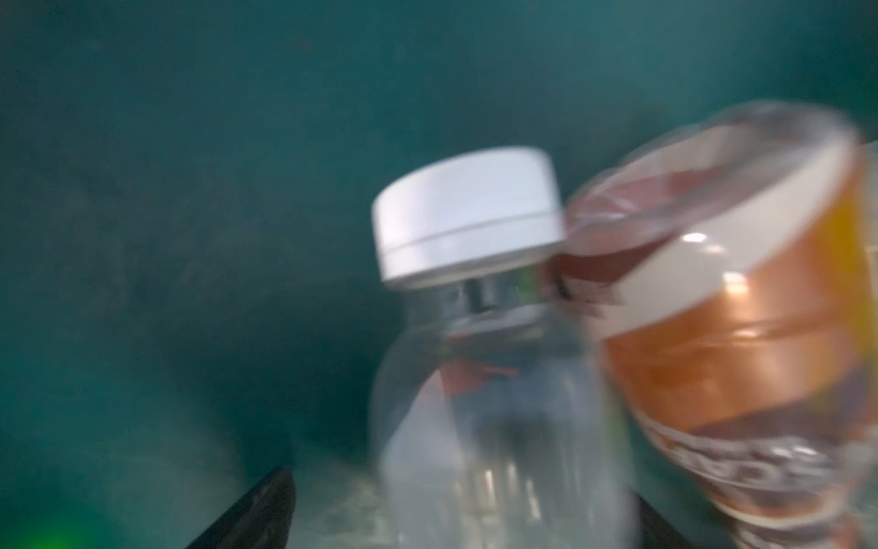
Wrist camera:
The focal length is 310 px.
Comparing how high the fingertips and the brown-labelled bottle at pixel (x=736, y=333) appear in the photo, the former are lower.
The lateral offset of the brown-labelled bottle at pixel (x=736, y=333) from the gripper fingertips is 59 millimeters to the right.
